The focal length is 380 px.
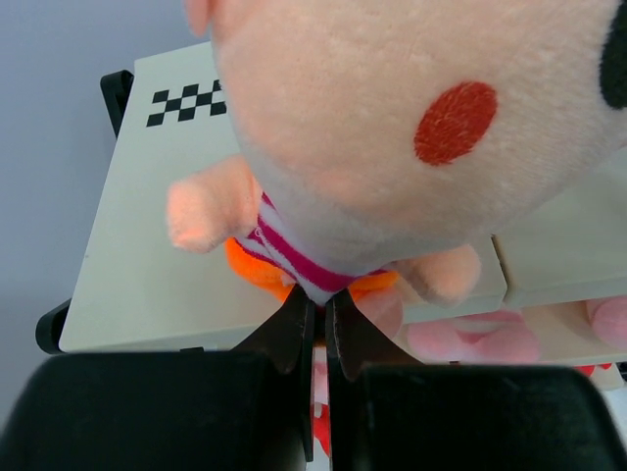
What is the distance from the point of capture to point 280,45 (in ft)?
0.199

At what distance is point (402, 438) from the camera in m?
0.030

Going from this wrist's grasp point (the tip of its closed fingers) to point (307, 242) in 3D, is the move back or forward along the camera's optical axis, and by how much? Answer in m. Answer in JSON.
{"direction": "back", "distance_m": 0.057}

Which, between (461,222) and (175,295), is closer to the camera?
(461,222)

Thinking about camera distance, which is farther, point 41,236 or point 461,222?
point 41,236

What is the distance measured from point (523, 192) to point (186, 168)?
22.0cm

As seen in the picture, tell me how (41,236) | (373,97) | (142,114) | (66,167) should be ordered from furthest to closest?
(41,236), (66,167), (142,114), (373,97)

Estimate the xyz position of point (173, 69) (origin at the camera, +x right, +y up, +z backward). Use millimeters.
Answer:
(-116, 133, -303)

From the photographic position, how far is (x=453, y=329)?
30.1 cm

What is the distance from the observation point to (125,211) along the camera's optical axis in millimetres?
240

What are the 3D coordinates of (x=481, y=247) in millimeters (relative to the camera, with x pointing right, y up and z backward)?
(76, -5, -179)

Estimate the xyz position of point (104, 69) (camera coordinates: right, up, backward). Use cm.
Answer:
(-20.4, 15.9, -36.1)

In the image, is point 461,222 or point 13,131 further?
point 13,131

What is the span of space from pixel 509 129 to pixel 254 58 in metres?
0.044

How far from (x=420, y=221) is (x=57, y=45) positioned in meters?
0.387

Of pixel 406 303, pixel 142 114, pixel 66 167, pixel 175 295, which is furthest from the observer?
pixel 66 167

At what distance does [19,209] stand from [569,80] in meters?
0.492

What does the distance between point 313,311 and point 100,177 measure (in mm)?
415

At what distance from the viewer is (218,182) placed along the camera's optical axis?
10.7 centimetres

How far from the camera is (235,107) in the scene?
71 millimetres

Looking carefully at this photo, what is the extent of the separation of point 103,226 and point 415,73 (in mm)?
235

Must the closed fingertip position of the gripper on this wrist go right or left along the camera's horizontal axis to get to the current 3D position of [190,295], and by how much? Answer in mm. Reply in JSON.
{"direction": "left", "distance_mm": 68}

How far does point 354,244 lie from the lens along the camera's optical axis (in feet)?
0.280

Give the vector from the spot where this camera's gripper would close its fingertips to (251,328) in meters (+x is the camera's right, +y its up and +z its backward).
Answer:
(-0.033, -0.025, -0.036)

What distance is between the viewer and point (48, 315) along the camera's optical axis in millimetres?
217

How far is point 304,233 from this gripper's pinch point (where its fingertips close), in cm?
6.4

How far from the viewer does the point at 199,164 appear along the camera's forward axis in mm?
248
